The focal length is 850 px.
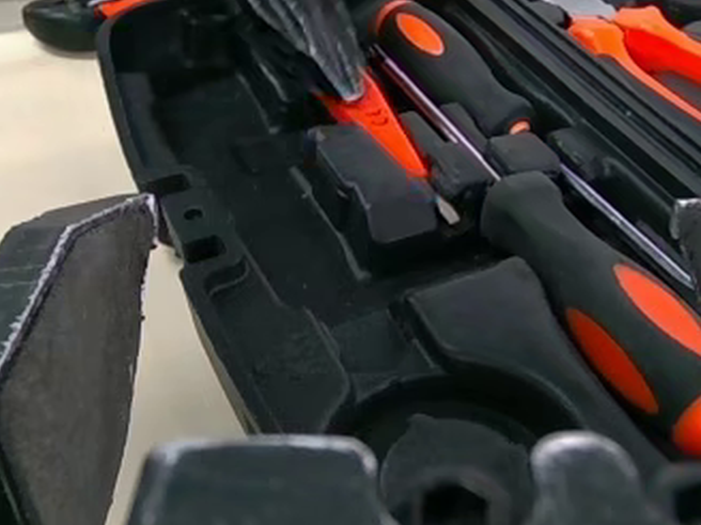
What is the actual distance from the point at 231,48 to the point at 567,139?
121 mm

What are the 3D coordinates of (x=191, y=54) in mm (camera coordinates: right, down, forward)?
(-56, -74, 295)

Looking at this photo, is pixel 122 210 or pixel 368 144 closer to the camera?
pixel 122 210

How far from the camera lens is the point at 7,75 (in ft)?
1.010

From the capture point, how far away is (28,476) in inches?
2.58

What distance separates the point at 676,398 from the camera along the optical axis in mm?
187

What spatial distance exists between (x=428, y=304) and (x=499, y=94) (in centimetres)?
9.7

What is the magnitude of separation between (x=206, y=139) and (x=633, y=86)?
0.141m

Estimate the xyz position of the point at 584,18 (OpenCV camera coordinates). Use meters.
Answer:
(0.090, -0.094, 0.316)

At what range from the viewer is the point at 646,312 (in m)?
0.199

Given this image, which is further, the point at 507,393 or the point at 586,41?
the point at 586,41

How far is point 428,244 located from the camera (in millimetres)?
235

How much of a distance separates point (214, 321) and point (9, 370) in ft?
0.441

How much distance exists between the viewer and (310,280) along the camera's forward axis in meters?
0.227

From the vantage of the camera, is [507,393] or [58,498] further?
[507,393]

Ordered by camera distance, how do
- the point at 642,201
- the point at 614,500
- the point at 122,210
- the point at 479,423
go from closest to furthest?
the point at 614,500 → the point at 122,210 → the point at 479,423 → the point at 642,201

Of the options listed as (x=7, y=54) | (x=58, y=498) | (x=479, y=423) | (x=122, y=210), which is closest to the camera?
(x=58, y=498)

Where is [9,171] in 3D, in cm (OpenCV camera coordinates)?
(-11.0, -3.0, 27.0)

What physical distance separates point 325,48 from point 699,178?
12.1 cm

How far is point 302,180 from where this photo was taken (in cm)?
25.7

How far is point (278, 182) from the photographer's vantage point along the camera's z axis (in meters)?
0.256

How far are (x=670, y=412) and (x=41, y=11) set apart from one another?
10.21 inches

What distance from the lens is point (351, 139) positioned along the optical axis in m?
0.255
